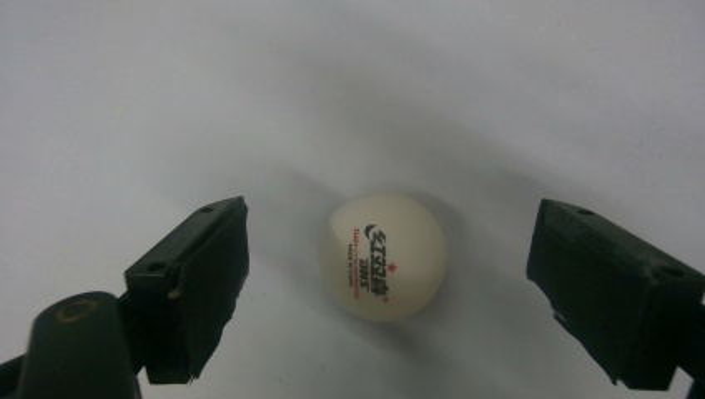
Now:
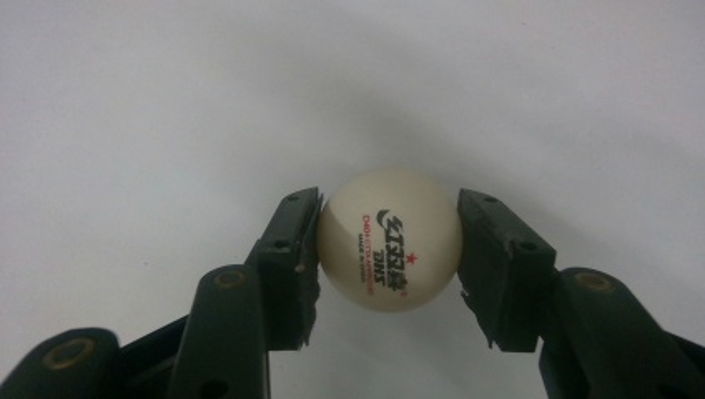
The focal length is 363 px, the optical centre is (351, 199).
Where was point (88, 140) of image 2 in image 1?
[91, 160]
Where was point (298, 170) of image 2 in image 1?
[308, 190]
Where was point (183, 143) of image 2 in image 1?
[187, 162]
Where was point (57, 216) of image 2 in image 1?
[57, 241]
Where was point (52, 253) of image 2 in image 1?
[51, 279]
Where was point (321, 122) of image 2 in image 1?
[333, 137]
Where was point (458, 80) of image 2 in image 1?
[484, 88]
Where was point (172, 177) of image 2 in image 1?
[174, 198]
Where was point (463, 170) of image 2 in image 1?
[491, 188]
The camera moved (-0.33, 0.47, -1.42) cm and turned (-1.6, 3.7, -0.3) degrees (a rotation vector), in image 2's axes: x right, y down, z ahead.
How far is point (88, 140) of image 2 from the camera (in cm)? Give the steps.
In image 1: (91, 160)
Lens distortion: small
Corrected for the turn = (91, 160) rotated by (1.6, -3.7, 0.3) degrees = (53, 146)
Disparity in x = 53 - 88 = -35 px
Pixels from centre = 53 - 351 = -298 px
Depth = (focal length * move right - pixels from centre * move ahead) / disparity = (363 * (-0.33) - (-298) * (-1.42)) / (-35) = (-119.79 - 423.16) / (-35) = -542.95 / (-35) = 15.5 cm
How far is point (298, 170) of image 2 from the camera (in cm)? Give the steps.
In image 1: (308, 190)
Lens distortion: small
Corrected for the turn = (308, 190) rotated by (1.6, -3.7, 0.3) degrees = (284, 179)
Disparity in x = 284 - 298 = -14 px
Pixels from centre = 284 - 351 = -67 px
Depth = (focal length * move right - pixels from centre * move ahead) / disparity = (363 * (-0.33) - (-67) * (-1.42)) / (-14) = (-119.79 - 95.14) / (-14) = -214.93 / (-14) = 15.4 cm
